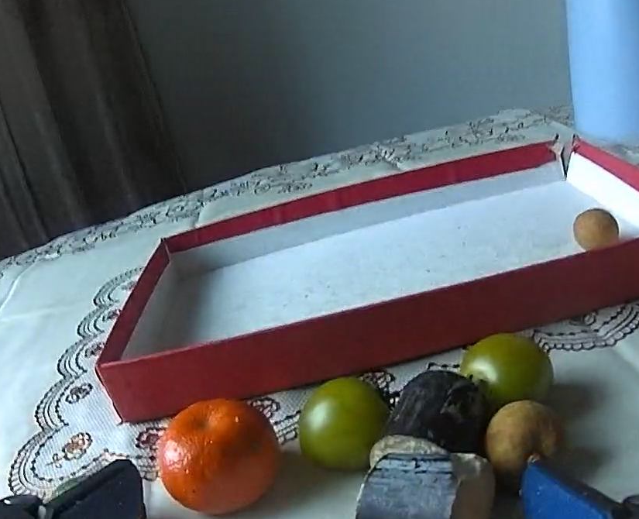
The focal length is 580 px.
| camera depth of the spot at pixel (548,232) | 345 millimeters. |
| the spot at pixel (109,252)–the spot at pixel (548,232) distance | 403 millimeters. |
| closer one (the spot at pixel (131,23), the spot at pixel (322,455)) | The spot at pixel (322,455). |
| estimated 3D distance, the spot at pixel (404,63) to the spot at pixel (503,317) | 1043 millimeters. |
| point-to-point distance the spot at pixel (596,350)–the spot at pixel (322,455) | 128 millimeters. |
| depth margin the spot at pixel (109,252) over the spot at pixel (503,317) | 295 millimeters. |
